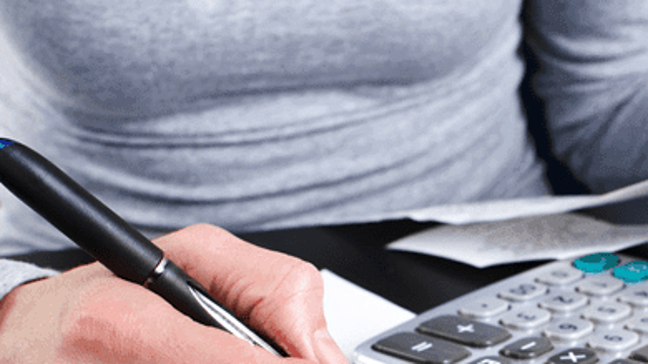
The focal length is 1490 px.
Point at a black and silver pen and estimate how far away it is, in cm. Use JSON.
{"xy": [138, 261], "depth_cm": 39.3}
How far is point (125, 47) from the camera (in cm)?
59.8
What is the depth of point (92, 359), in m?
0.384
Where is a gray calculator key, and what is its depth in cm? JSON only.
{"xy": [421, 349], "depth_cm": 46.3}
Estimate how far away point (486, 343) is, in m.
0.465
